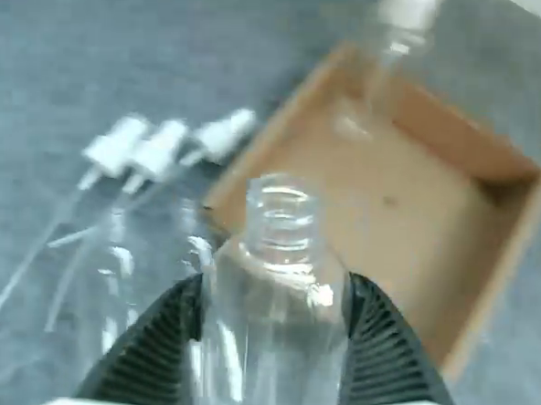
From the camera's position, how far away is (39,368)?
0.734 ft

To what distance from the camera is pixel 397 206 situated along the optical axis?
274 millimetres

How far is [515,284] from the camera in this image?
0.26 m

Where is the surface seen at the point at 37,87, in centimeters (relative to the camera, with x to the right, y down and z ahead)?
(-15.6, -7.7, 28.4)

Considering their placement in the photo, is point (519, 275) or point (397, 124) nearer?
point (519, 275)

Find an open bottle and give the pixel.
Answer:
[277,226]

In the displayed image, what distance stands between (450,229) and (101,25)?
28.4cm

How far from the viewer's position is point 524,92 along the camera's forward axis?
1.044ft

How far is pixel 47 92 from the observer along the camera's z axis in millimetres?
283

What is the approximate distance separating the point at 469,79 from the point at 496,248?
0.481 ft

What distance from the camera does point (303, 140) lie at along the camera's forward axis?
285mm

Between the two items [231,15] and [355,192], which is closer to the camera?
[355,192]

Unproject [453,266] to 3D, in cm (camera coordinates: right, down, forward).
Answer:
(11.8, 4.2, 26.2)

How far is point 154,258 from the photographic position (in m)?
0.25

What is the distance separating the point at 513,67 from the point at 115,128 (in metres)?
0.31

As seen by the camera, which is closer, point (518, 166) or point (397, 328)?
point (397, 328)

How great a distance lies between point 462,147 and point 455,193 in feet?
0.10

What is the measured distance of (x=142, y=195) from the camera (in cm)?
26.4
